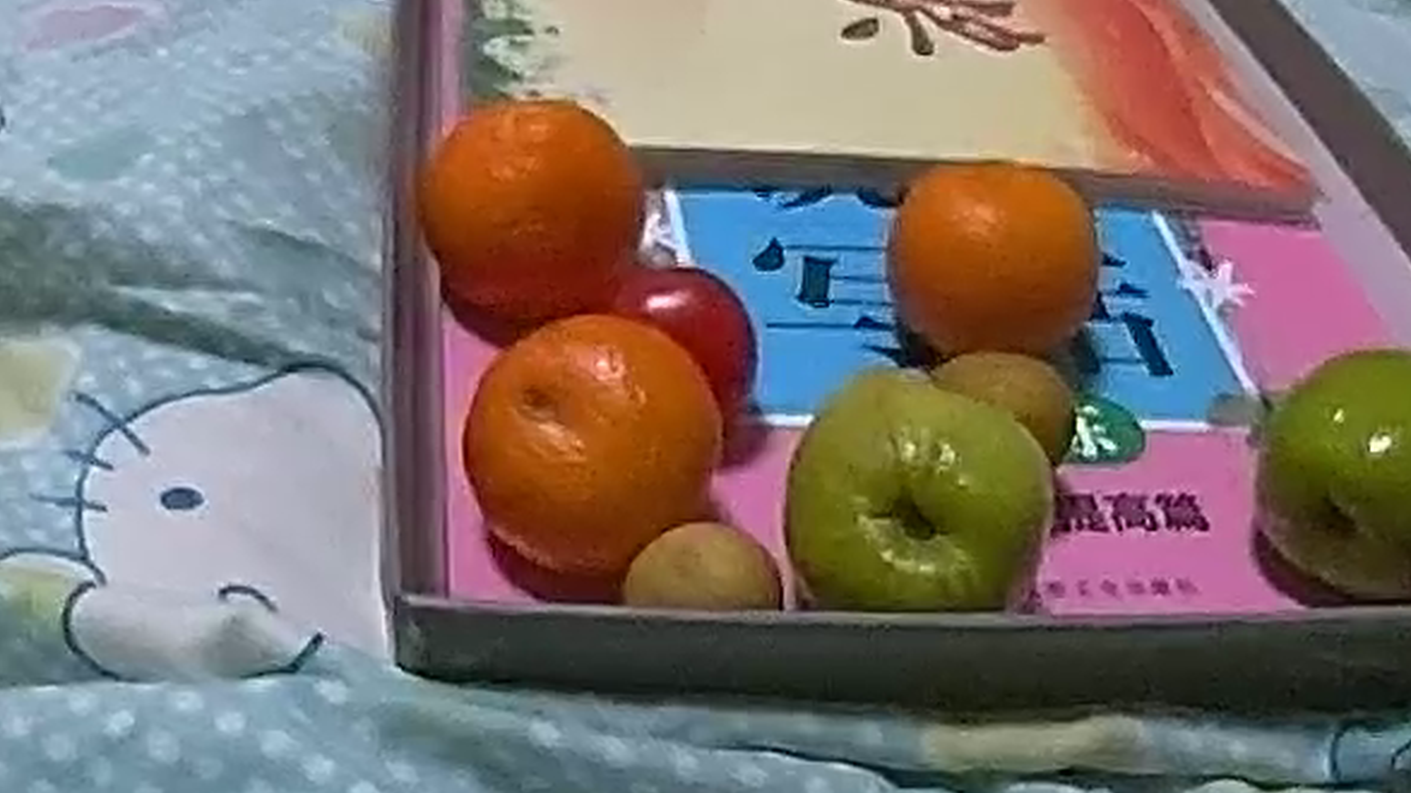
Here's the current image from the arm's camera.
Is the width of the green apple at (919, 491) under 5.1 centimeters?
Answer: yep
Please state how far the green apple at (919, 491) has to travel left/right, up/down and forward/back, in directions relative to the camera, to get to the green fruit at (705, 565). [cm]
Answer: 2.8 centimeters to the left / 1.0 centimeters down / 0.9 centimeters forward
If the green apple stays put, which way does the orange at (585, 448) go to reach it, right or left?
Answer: right
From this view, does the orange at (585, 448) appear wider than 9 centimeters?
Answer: nope
